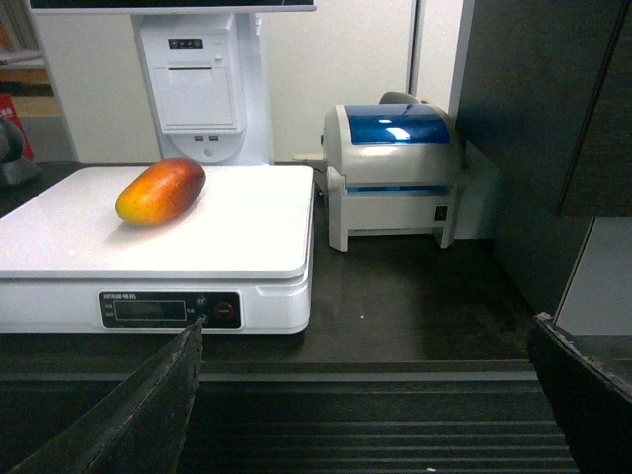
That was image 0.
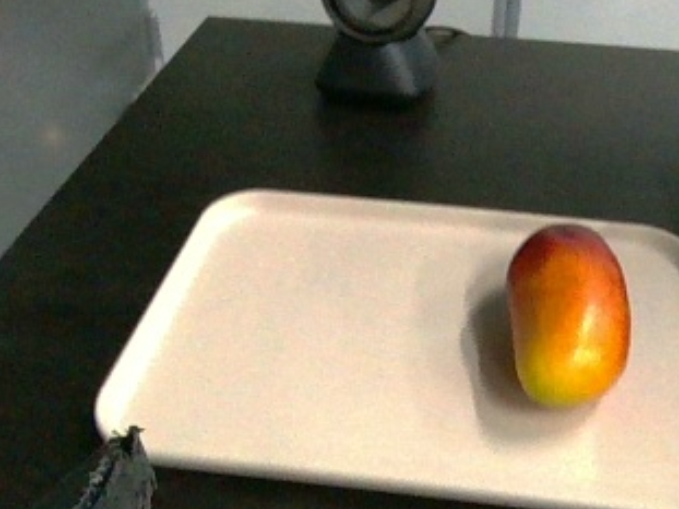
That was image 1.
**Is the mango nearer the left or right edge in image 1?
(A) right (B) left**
A

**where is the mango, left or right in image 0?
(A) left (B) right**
A

